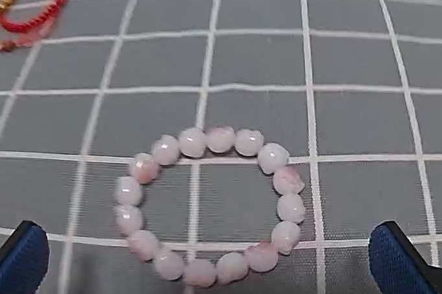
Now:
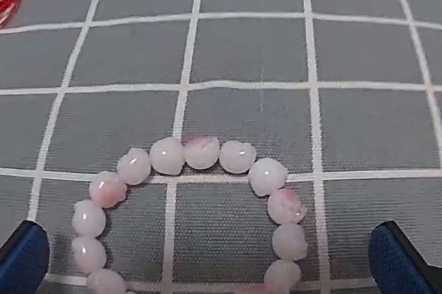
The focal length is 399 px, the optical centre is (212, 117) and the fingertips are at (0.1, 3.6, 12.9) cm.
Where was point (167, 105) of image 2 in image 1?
[190, 103]
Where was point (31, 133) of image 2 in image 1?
[76, 125]
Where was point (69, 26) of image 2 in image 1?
[105, 39]
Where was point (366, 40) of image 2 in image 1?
[355, 51]
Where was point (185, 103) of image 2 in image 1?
[206, 102]
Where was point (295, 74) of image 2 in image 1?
[295, 79]
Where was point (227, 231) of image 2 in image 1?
[241, 201]
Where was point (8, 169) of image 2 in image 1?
[56, 155]
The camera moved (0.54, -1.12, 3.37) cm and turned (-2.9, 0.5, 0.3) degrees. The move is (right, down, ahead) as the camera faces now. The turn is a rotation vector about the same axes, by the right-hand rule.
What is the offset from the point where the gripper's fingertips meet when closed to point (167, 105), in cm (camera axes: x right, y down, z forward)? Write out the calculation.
Same point in image 1: (190, 103)
Lens distortion: small
With the camera's turn undone = (190, 103) rotated by (2.9, -0.5, -0.3) degrees = (186, 83)
Disparity in y = 83 - 105 = -22 px
Pixels from centre = 83 - 117 = -34 px
Depth = (focal length * move down - pixels from centre * move ahead) / disparity = (399 * (-1.12) - (-34) * 3.37) / (-22) = (-446.88 - (-114.58)) / (-22) = -332.3 / (-22) = 15.1 cm
Right of the camera = (x - centre x) * depth / focal length = (167 - 212) * 15.1 / 399 = -1.7 cm
Down from the camera = (y - centre y) * depth / focal length = (105 - 117) * 15.1 / 399 = -0.5 cm
Offset = (right, down, depth) - fingertips = (-1.7, -0.5, 15.1) - (0.1, 3.6, 12.9) = (-1.8, -4.1, 2.2) cm
Is that point where the fingertips would close? no
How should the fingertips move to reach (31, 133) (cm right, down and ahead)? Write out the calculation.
Same point in image 1: (76, 125)
Lens distortion: too large to triangulate
Estimated depth ≈ 14.3 cm
Right of the camera ≈ -7.0 cm
Down from the camera ≈ 0.6 cm
Offset = (right, down, depth) - fingertips = (-7.0, 0.6, 14.3) - (0.1, 3.6, 12.9) = (-7.1, -3.0, 1.4) cm
Is that point where the fingertips would close? no
